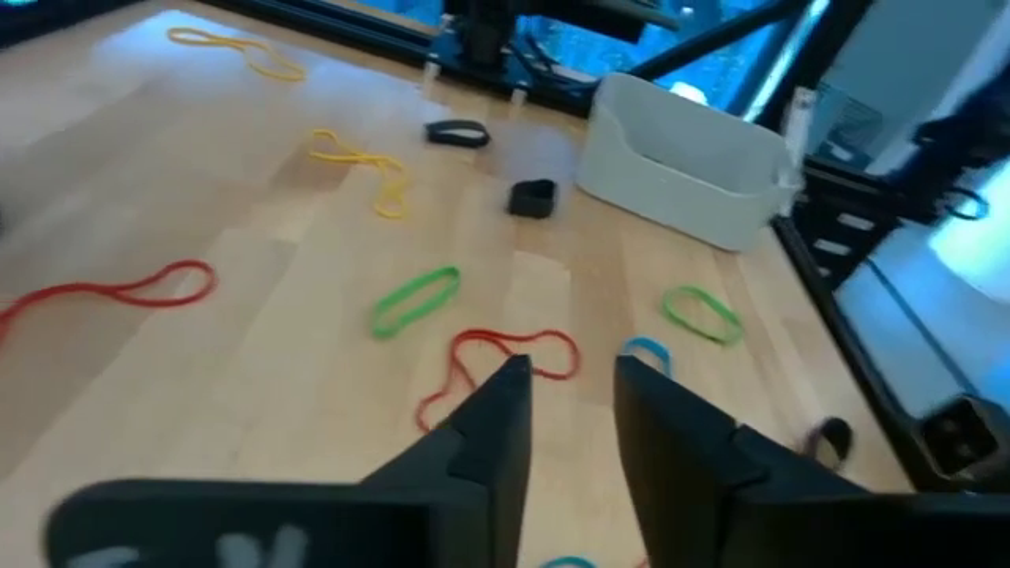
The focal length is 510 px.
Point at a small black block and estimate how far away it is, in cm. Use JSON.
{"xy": [534, 194], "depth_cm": 43.2}
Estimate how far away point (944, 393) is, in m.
1.848
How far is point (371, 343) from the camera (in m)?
0.292
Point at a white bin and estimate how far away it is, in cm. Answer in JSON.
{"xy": [685, 188], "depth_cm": 45.2}
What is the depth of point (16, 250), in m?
0.272
